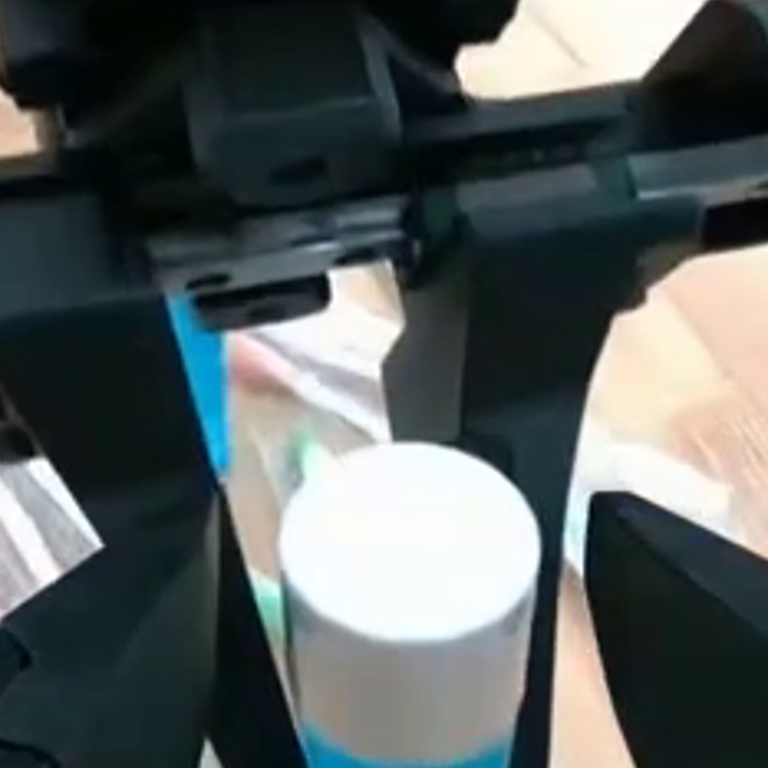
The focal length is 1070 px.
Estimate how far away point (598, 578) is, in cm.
10.2
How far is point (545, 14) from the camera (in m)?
0.515
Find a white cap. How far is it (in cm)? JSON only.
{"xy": [407, 532], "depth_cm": 9.7}
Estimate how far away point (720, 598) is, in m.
0.079
